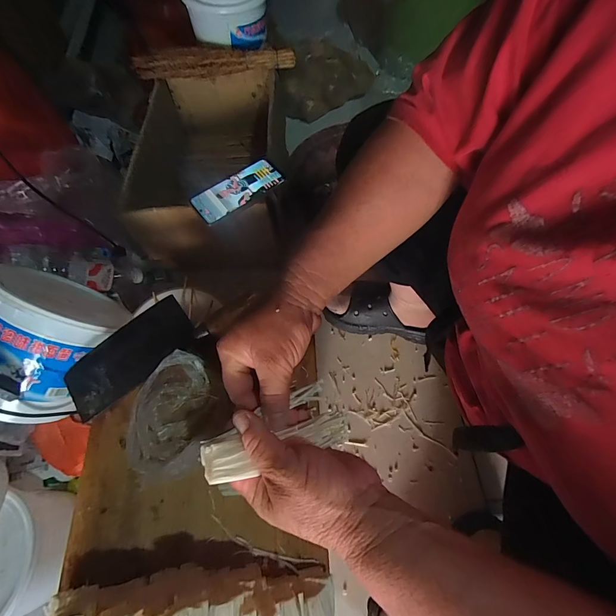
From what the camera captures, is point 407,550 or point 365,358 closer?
point 407,550

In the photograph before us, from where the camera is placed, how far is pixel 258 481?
24.8 cm

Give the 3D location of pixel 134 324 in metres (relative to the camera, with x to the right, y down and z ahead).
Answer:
(-0.235, 0.023, 0.458)

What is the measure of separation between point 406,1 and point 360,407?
0.983m

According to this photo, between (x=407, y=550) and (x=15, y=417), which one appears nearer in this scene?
(x=407, y=550)

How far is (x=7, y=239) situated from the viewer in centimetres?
58.0

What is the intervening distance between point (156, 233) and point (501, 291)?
59.2 centimetres

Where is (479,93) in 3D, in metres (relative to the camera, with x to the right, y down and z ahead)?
(0.121, -0.152, 0.238)

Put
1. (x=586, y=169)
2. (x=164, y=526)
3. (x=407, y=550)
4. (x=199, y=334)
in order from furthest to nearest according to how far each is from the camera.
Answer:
(x=199, y=334) > (x=164, y=526) > (x=407, y=550) > (x=586, y=169)

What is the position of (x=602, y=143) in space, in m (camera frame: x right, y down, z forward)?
(0.148, -0.083, 0.170)

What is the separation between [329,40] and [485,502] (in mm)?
1127

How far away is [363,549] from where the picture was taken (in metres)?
0.205

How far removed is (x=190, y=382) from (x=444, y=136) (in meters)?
0.370

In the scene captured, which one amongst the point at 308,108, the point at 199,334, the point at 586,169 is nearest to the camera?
the point at 586,169

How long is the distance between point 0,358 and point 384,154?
0.504 metres

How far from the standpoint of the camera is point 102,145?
785mm

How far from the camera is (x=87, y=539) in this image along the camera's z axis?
35.7cm

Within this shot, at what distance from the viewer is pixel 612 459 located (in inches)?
6.80

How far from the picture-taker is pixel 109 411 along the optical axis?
414mm

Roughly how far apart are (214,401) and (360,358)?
1.246 ft

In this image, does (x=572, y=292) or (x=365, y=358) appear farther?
(x=365, y=358)

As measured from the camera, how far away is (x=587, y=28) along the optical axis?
16.3 cm

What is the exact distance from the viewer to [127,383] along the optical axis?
0.420 m
